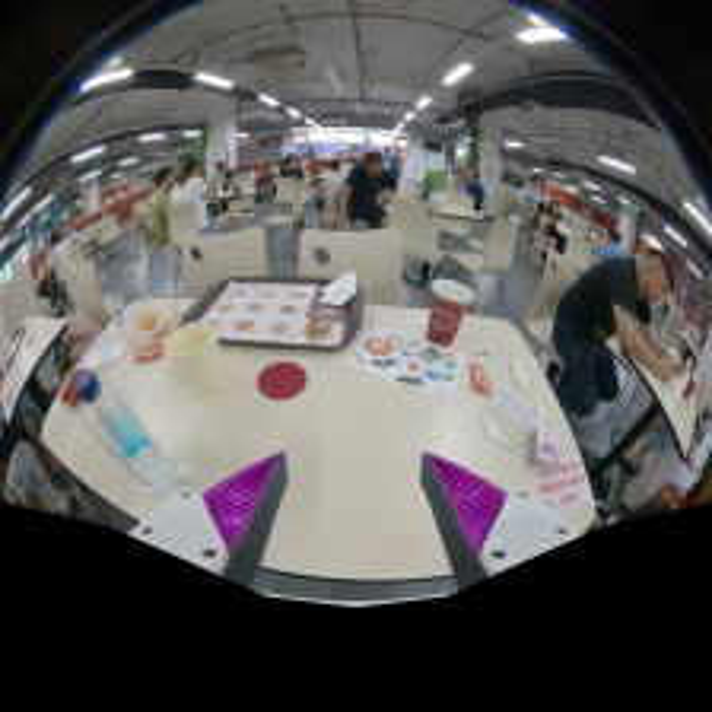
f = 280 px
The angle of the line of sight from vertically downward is 49 degrees.
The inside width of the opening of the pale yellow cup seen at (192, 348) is 85 mm.
